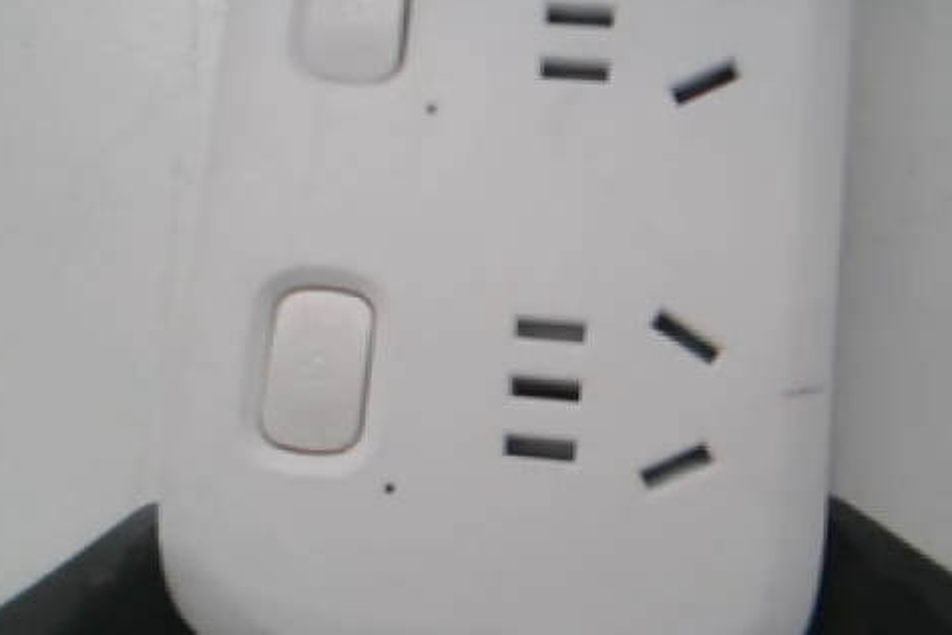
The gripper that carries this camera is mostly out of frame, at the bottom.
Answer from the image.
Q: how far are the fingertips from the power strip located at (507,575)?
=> About 27mm
